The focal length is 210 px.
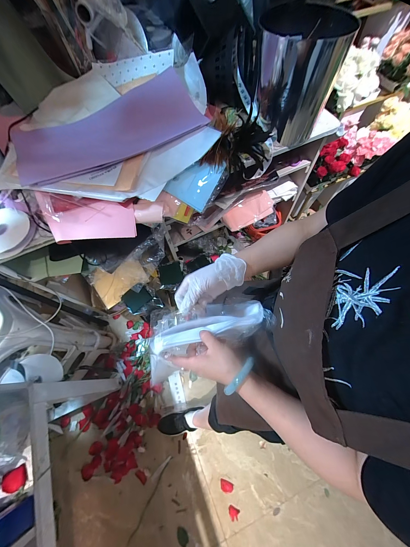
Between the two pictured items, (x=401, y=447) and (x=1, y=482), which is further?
(x=1, y=482)

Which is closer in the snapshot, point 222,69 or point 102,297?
point 222,69

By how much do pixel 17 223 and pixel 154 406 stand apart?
39.26 inches

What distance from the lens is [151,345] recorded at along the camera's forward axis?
1.186 meters

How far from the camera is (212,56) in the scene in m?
0.650

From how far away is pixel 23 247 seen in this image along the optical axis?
2.004 feet

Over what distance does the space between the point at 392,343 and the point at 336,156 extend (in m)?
1.200

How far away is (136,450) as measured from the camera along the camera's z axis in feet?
3.400

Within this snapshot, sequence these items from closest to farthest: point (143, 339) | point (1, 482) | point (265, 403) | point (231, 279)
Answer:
point (265, 403), point (231, 279), point (1, 482), point (143, 339)

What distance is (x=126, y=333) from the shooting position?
125.8cm

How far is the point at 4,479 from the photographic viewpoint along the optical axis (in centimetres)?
51.9

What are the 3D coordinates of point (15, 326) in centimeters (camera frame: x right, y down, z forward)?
(-65.5, 18.1, 75.0)

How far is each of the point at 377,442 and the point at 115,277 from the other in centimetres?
113.8

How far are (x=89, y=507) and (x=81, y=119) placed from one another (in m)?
1.600

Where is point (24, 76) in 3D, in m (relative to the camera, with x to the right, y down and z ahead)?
(-0.710, -0.779, 0.825)

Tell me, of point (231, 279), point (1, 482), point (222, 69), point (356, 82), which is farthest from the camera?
point (356, 82)

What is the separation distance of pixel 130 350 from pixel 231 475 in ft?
2.532

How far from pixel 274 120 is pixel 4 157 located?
34.66 inches

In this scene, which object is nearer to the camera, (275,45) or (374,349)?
(374,349)

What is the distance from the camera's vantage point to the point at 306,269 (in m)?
0.291

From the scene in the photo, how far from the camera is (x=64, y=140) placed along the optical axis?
2.246ft

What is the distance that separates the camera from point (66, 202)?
58.5 centimetres

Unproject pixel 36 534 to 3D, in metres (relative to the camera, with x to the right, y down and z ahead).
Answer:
(-0.362, 0.559, 0.477)
